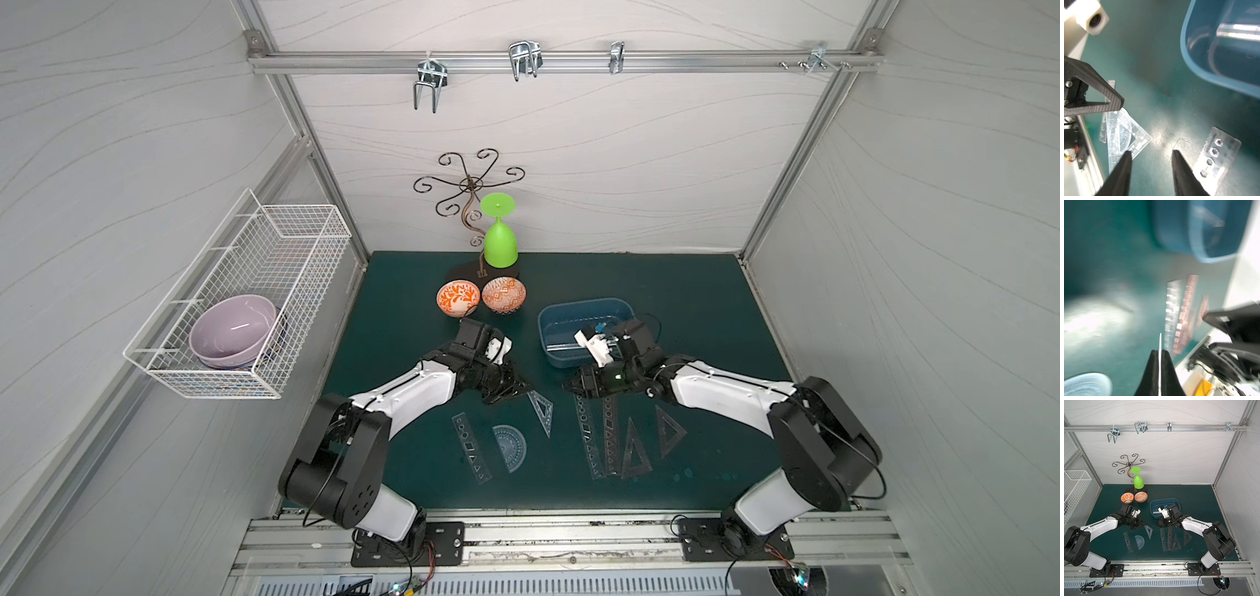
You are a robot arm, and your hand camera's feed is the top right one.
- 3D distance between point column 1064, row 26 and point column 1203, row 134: 7.9 inches
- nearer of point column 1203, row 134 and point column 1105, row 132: point column 1203, row 134
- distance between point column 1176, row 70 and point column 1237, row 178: 6.2 inches
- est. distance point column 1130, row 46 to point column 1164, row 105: 7.2 inches
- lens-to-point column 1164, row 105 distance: 7.9 inches
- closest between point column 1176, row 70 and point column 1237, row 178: point column 1237, row 178
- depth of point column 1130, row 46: 11.0 inches
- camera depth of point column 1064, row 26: 3.7 inches
